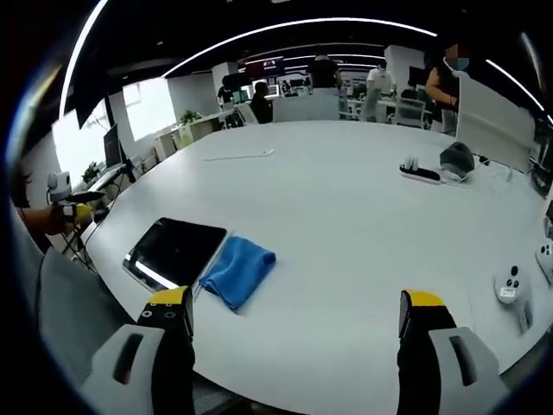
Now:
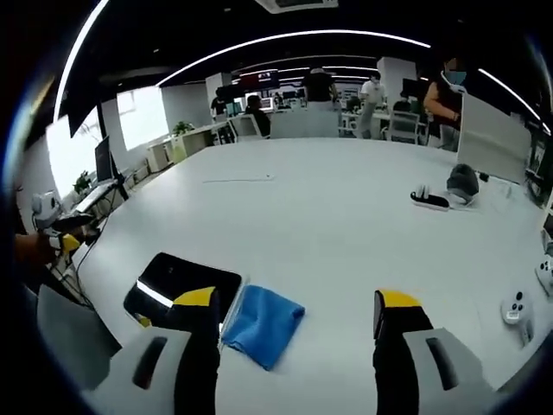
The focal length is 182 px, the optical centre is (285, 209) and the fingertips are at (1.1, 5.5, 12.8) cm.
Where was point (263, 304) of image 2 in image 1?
[238, 250]
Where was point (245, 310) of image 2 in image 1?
[224, 257]
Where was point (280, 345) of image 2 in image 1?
[248, 287]
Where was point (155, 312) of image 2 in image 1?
[150, 265]
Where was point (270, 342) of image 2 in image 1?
[239, 283]
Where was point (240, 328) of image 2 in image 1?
[216, 271]
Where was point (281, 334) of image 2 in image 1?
[250, 276]
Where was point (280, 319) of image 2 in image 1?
[251, 263]
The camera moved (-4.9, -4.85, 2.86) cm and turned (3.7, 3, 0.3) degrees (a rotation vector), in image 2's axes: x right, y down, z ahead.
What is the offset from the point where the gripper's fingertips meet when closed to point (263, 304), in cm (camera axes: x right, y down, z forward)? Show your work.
Match in image 1: (238, 250)
Lens distortion: too large to triangulate
Estimated depth ≈ 20.8 cm
Right of the camera ≈ -2.8 cm
Down from the camera ≈ 12.1 cm
From the fingertips = (right, down, depth) − fingertips = (-2.8, 12.1, 20.8) − (1.1, 5.5, 12.8) = (-3.9, 6.6, 8.0) cm
Between the fingers? no
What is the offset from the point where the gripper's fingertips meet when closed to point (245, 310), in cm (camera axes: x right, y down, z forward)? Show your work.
Match in image 1: (224, 257)
Lens distortion: too large to triangulate
Estimated depth ≈ 20.9 cm
Right of the camera ≈ -5.2 cm
Down from the camera ≈ 13.3 cm
From the fingertips = (right, down, depth) − fingertips = (-5.2, 13.3, 20.9) − (1.1, 5.5, 12.8) = (-6.3, 7.8, 8.1) cm
Between the fingers? no
